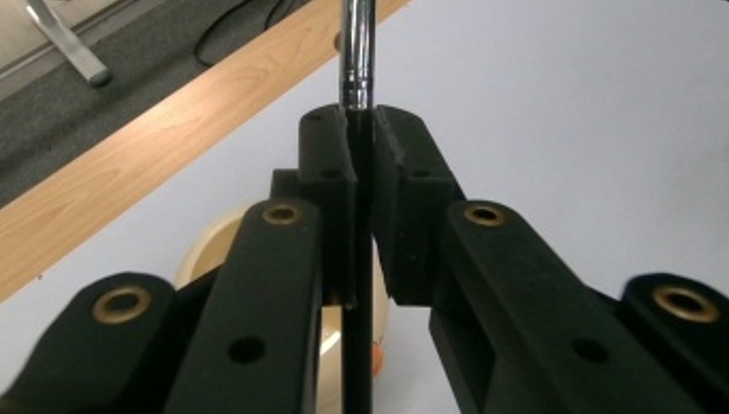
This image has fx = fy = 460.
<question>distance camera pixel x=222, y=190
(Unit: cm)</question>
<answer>Pixel x=222, y=190 sits about 34.9 cm away.</answer>
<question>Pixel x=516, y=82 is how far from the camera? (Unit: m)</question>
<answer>Its depth is about 0.400 m.</answer>
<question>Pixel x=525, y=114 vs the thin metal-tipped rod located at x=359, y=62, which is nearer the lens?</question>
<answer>The thin metal-tipped rod located at x=359, y=62 is in front.</answer>
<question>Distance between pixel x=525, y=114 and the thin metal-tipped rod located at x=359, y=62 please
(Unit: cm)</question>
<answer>Roughly 29.9 cm.</answer>
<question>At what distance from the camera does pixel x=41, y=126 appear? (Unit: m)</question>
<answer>Approximately 1.215 m.</answer>
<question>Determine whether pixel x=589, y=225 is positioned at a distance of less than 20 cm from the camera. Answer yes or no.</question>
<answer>No</answer>
